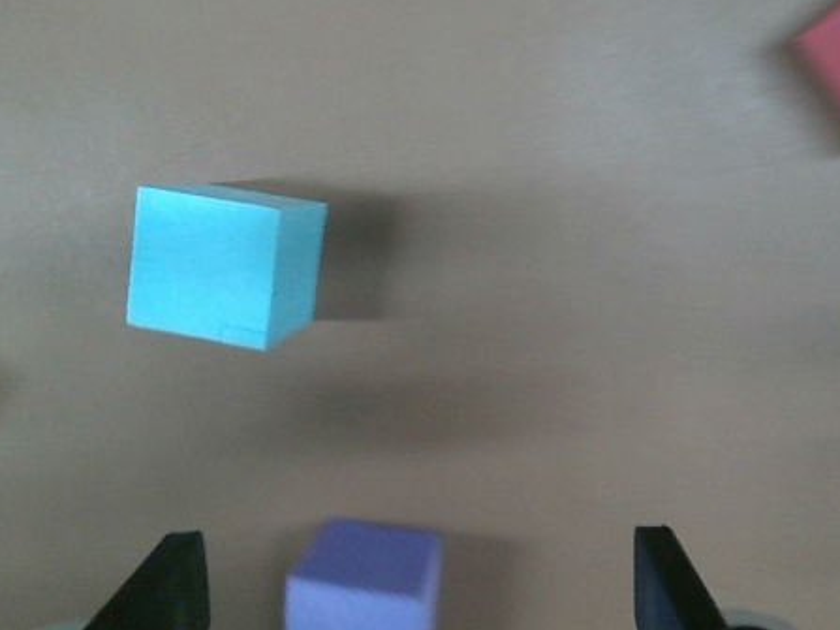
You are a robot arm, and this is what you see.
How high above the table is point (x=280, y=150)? It's 0.0 centimeters up.
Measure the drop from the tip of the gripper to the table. I'd estimate 18.8 centimeters.
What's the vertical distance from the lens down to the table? The camera is at 33.9 centimeters.
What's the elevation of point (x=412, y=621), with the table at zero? It's 7.0 centimeters up.
